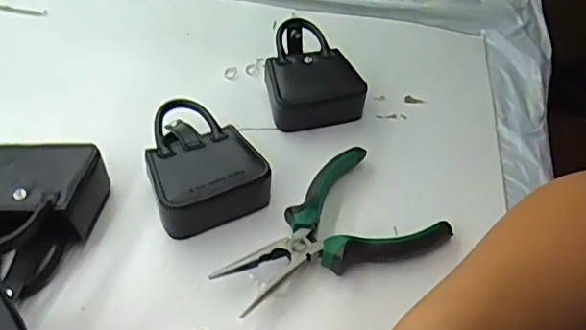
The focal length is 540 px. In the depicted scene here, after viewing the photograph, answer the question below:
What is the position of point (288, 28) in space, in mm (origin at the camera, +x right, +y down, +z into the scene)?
(-4, -121, 470)

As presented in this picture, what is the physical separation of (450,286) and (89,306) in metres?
0.21

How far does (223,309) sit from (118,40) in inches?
12.68

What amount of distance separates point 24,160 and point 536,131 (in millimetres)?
399

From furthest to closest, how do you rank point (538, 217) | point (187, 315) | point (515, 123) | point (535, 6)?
point (535, 6) → point (515, 123) → point (187, 315) → point (538, 217)

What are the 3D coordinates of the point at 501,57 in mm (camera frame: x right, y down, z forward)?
(205, -106, 524)

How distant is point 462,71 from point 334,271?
0.30 metres

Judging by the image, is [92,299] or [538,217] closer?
[538,217]

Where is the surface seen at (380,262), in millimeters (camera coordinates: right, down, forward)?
(57, 63, 348)

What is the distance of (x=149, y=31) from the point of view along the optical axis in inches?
21.17

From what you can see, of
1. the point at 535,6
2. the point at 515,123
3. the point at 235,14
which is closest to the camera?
the point at 515,123

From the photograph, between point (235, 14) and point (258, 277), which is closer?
point (258, 277)

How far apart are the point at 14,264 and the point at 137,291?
7.7cm

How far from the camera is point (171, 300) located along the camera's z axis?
329 millimetres

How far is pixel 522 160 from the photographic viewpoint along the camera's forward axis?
428 mm

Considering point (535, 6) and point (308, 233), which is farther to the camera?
point (535, 6)

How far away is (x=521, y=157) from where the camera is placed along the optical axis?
431 mm

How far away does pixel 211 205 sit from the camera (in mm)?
352

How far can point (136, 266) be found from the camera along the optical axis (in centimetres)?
34.0

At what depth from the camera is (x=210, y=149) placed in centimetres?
37.8

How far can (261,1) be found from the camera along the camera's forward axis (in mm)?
583

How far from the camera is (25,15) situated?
1.776ft

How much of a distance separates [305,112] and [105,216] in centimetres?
16.9
